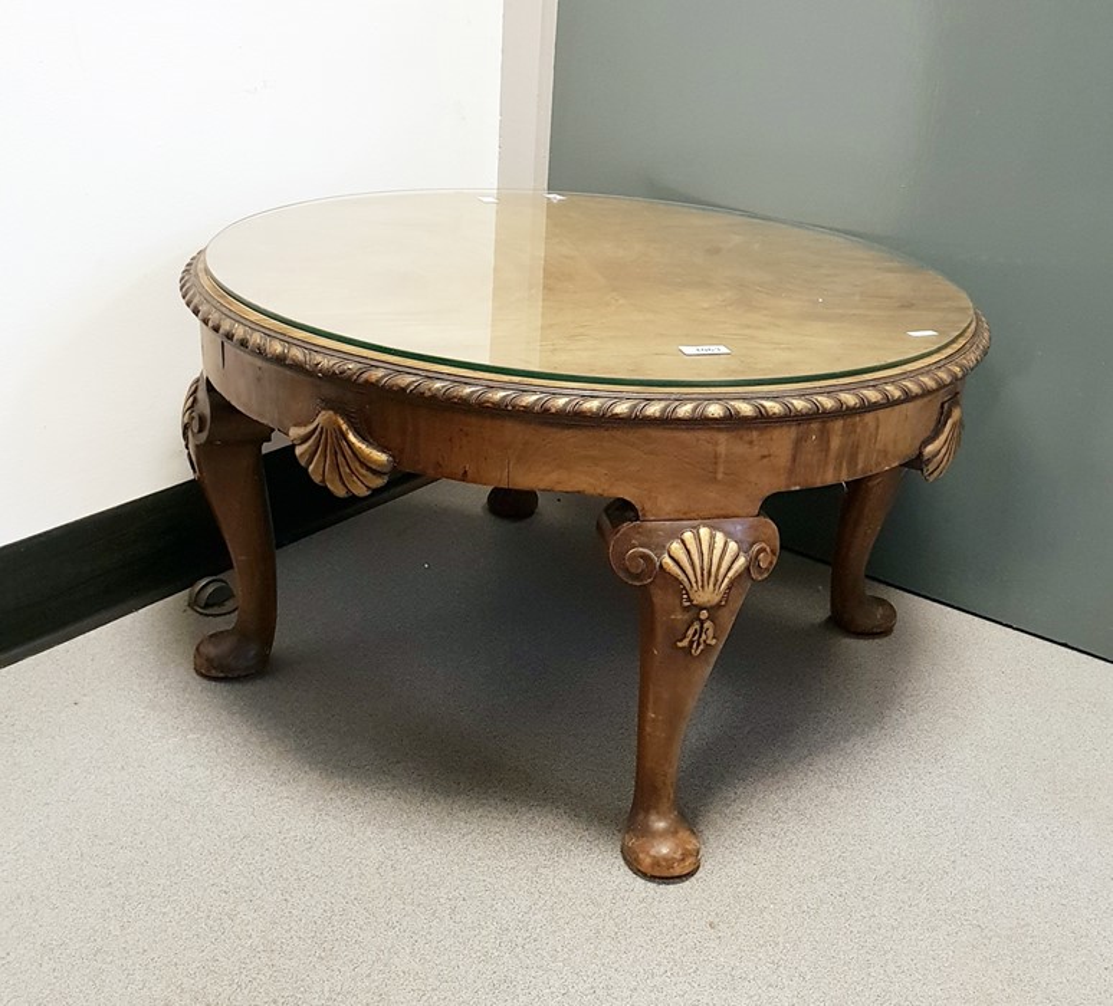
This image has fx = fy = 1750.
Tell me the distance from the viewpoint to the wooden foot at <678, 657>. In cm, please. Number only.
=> 159.0
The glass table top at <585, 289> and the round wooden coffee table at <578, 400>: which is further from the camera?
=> glass table top
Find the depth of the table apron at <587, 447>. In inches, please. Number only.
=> 59.2
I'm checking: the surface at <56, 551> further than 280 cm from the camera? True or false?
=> false
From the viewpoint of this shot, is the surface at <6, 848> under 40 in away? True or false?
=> false
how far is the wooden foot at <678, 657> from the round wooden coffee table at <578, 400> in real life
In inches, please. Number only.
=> 10.7
